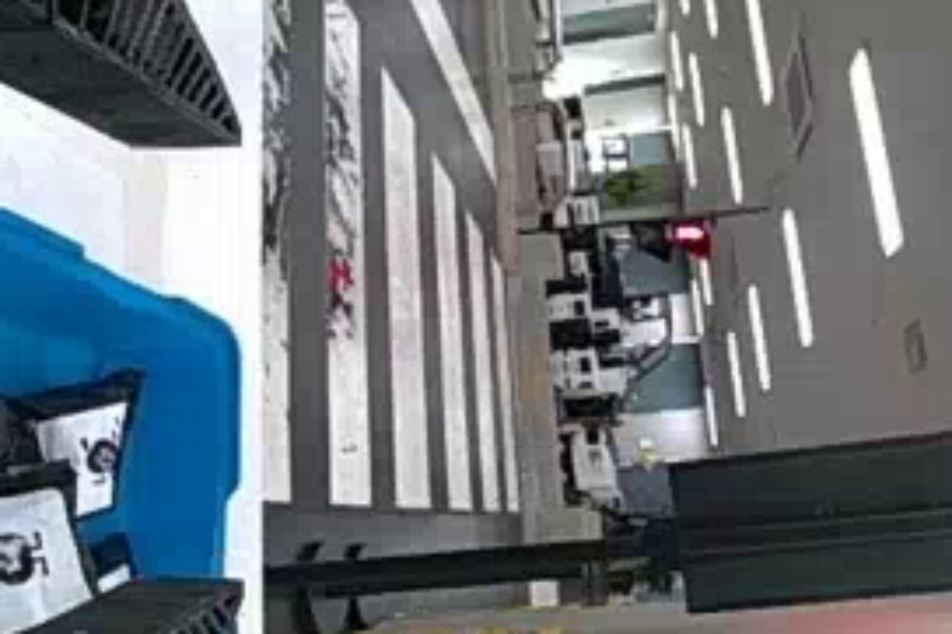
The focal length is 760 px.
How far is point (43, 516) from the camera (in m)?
0.368
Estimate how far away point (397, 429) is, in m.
3.535
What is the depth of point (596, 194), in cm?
814.9
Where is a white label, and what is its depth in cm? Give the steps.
Position in the image: (82, 436)
Endpoints: (78, 413), (102, 508)
Apparent size = √((102 − 78)² + (508 − 413)²) = 98 px
Real size ≈ 5.6 cm
Distance = focal length × real size ÷ apparent size = 760 × 5.6 ÷ 98 = 43.4 cm
